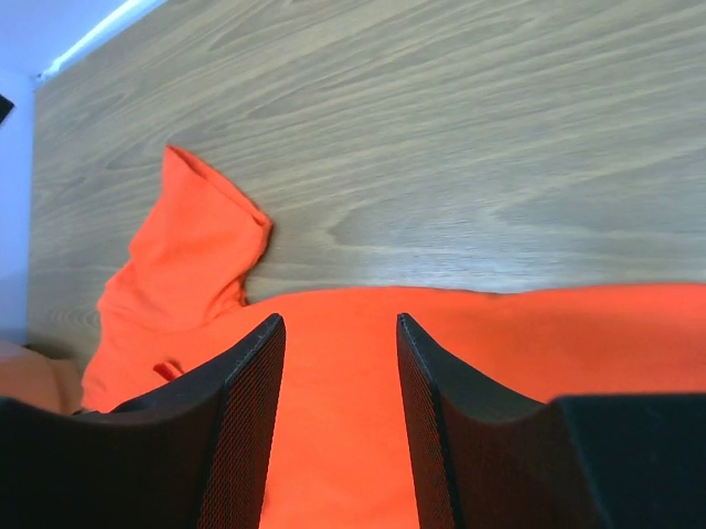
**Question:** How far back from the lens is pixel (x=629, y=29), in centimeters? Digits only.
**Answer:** 18.6

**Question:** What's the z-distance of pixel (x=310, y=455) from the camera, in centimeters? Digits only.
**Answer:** 28.0

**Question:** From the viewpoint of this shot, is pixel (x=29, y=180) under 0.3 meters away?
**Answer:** no

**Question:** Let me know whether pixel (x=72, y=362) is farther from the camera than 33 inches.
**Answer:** no

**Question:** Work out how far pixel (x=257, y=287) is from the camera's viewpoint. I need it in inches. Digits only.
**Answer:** 12.6

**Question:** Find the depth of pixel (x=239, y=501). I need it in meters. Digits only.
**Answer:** 0.092

